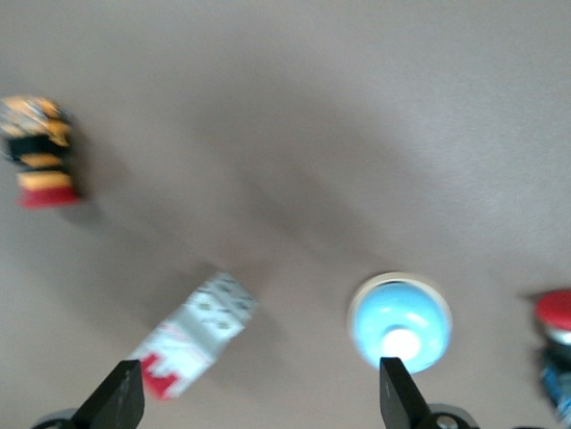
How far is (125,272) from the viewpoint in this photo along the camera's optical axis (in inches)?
12.56

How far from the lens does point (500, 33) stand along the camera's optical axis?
0.230 m

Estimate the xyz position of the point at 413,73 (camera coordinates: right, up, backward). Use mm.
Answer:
(78, 86, -245)

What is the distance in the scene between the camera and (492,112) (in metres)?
0.239

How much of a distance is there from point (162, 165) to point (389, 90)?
0.165 metres

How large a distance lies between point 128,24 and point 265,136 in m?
0.124

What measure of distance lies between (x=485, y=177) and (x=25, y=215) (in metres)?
0.348

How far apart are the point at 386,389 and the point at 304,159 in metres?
0.166

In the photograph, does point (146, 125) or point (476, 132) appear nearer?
point (476, 132)

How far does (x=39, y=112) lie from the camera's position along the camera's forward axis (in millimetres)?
280

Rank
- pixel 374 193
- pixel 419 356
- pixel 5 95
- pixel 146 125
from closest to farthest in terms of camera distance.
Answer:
pixel 419 356, pixel 374 193, pixel 146 125, pixel 5 95

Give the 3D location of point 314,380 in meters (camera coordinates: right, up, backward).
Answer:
(0.022, -0.125, -0.301)

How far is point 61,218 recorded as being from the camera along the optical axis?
32.2 centimetres

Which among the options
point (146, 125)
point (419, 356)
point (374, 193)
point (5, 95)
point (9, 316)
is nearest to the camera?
point (419, 356)

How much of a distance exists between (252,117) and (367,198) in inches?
3.71

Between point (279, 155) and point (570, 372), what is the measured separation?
0.726 feet

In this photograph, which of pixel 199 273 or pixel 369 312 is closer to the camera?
pixel 369 312

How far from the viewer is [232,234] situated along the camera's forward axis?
29.2cm

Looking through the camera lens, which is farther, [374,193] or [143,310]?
[143,310]

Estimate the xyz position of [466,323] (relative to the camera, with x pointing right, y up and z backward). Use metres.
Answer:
(0.121, -0.073, -0.267)

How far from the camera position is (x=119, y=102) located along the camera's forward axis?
29.1 cm

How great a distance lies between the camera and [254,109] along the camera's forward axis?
270 mm

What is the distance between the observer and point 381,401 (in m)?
0.145
